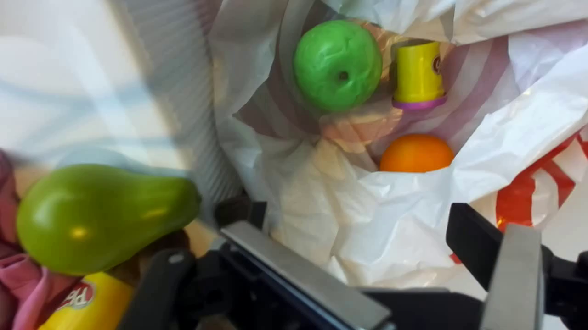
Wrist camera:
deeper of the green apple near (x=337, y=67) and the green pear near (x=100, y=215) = The green apple
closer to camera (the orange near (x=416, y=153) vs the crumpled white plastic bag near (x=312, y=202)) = The crumpled white plastic bag
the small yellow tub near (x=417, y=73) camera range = 12 in
